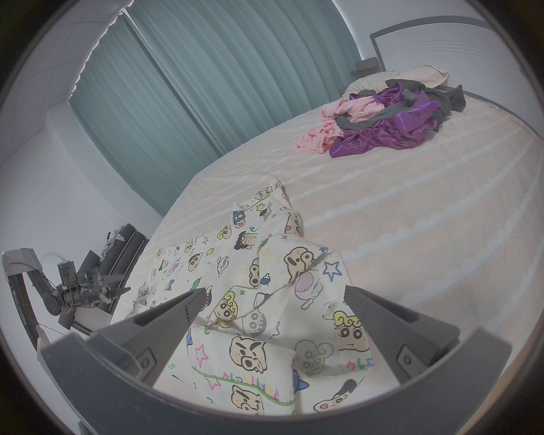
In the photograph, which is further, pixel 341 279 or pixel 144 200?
pixel 144 200

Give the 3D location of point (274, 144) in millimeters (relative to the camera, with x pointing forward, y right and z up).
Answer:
(670, 12, 359)

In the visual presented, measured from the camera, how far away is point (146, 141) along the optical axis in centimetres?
133.9

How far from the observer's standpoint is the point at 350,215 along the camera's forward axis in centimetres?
20.9

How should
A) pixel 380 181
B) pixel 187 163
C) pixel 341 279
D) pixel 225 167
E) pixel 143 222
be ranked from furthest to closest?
1. pixel 143 222
2. pixel 187 163
3. pixel 225 167
4. pixel 380 181
5. pixel 341 279

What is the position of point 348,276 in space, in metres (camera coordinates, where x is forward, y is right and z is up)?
(0.156, 0.092, -0.069)

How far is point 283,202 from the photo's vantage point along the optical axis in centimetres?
29.0

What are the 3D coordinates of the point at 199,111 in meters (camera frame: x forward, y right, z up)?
(1.183, -0.725, 1.067)

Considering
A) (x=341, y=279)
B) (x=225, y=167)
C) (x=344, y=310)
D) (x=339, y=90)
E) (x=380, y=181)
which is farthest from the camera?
(x=339, y=90)

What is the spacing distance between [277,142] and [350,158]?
0.463 metres

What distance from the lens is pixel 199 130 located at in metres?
1.339

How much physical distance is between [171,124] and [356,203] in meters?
1.911

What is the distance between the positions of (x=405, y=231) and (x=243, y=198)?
37.8 centimetres

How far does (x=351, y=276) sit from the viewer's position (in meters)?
0.154

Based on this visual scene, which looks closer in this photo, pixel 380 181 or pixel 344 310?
pixel 344 310

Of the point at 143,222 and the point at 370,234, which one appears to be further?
the point at 143,222

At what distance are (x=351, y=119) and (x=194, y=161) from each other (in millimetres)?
1749

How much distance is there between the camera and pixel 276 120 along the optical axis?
129.9 cm

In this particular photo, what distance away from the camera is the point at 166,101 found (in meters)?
1.062

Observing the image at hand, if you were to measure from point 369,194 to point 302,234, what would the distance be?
13.2cm

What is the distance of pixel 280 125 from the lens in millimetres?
992

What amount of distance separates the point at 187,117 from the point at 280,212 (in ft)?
5.575

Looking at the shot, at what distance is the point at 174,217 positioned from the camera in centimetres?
69.4
